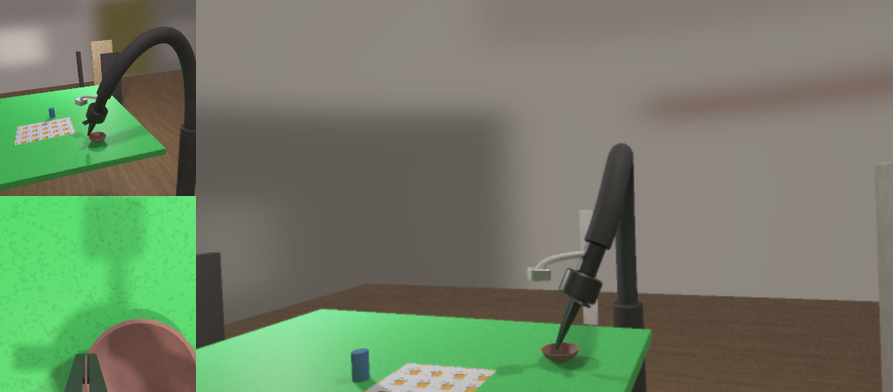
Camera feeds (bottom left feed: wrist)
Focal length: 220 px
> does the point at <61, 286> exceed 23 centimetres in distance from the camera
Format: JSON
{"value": false}
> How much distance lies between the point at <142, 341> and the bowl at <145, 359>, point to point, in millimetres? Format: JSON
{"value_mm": 14}
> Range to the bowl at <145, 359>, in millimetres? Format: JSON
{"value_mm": 175}
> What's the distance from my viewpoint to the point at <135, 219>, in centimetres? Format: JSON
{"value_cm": 19}
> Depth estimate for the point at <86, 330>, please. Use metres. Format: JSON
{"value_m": 0.18}
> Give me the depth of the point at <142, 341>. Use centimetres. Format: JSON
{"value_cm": 17}
